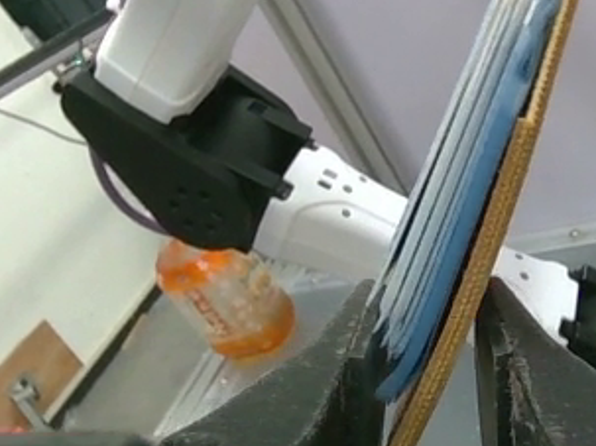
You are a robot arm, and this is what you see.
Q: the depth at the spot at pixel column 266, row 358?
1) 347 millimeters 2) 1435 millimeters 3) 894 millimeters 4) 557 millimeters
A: 3) 894 millimeters
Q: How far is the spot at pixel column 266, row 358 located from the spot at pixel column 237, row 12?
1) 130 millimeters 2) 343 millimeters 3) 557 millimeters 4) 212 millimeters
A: 3) 557 millimeters
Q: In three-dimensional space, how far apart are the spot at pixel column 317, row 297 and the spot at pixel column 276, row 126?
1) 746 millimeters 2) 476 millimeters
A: 2) 476 millimeters
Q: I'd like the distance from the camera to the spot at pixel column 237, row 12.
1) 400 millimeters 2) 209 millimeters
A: 1) 400 millimeters
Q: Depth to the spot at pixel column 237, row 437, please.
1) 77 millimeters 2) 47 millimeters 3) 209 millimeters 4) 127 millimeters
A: 1) 77 millimeters
